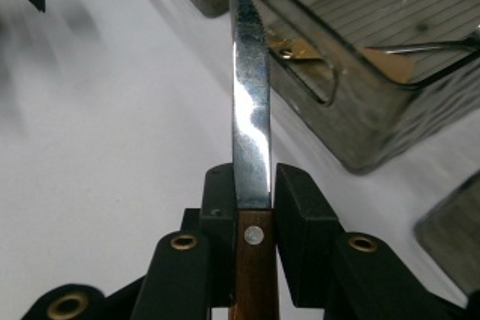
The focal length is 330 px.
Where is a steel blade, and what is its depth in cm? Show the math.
Position in the image: (251, 106)
Edges: (234, 99), (267, 98)
Size in pixels = sqrt((267 - 234)^2 + (99 - 98)^2) = 33 px
Real size ≈ 1.1 cm
Depth = focal length * real size / size in pixels = 330 * 1.1 / 33 = 11.0 cm
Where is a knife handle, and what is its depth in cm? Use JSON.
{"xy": [254, 313], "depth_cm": 7.6}
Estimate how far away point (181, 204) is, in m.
0.198
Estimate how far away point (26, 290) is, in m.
0.183
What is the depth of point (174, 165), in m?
0.213
